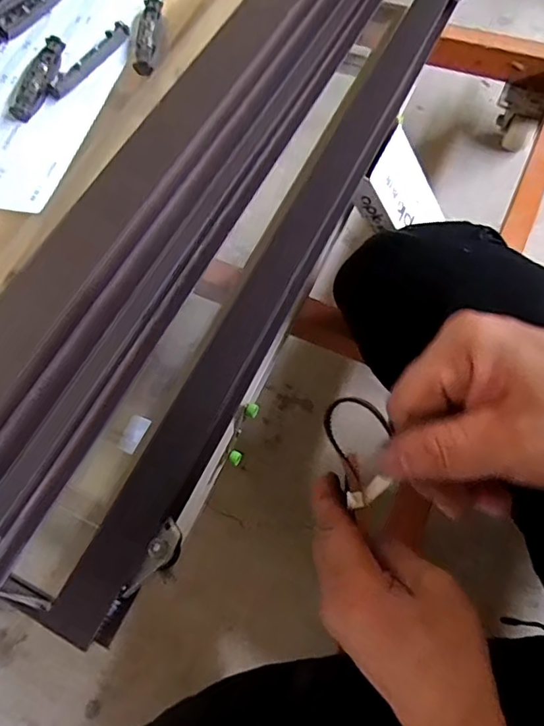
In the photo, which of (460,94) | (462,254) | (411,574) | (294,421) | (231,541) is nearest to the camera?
(411,574)

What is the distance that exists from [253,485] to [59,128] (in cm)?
55.8

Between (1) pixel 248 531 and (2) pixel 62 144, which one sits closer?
(2) pixel 62 144

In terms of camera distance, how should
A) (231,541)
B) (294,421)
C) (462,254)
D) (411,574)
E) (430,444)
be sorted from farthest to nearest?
(294,421)
(231,541)
(462,254)
(411,574)
(430,444)

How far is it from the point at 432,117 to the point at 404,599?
1.07m

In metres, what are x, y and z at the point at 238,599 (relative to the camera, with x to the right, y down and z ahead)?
(-0.044, 0.310, 0.685)

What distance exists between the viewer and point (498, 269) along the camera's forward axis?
49.1cm

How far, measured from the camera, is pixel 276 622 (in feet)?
2.23

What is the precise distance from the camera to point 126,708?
2.083ft

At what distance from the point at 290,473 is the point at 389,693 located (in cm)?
49.0

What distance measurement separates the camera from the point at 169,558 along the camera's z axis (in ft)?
1.11

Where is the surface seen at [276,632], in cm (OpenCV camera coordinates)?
(0.5, 34.6, 67.1)

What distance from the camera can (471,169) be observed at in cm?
100.0

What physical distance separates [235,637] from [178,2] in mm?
746

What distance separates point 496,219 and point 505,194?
4.9cm

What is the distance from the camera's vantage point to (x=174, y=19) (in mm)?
570

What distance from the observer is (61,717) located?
0.64m

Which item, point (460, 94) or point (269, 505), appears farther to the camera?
point (460, 94)

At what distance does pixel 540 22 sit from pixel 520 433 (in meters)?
1.36

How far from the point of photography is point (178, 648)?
2.138ft

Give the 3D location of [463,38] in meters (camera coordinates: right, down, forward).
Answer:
(0.322, -0.546, 0.880)

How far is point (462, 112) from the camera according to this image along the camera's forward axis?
1060 mm
